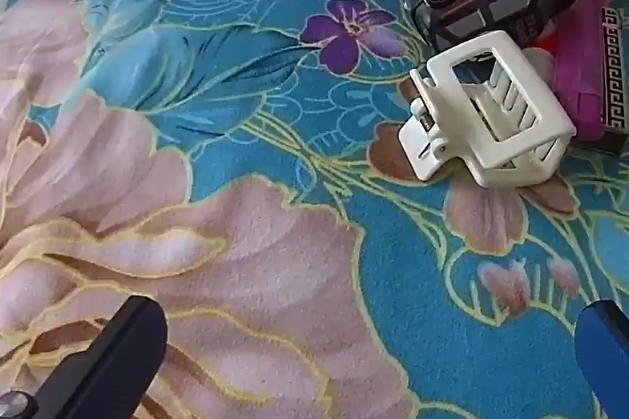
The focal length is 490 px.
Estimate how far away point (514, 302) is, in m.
0.143
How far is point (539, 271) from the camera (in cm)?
14.8
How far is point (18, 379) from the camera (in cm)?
12.8
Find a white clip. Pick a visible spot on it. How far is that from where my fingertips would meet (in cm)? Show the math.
Where the fingertips would meet: at (366, 284), depth: about 13.1 cm
White clip: at (507, 128), depth: about 16.4 cm
Forward = object depth - fingertip depth = 16.4 - 13.1 = 3.3 cm
Right of the fingertips: about 4.8 cm
Down from the fingertips: about -4.4 cm
Distance = sqrt(forward^2 + right^2 + down^2) = sqrt(3.3^2 + 4.8^2 + (-4.4)^2) = 7.3 cm
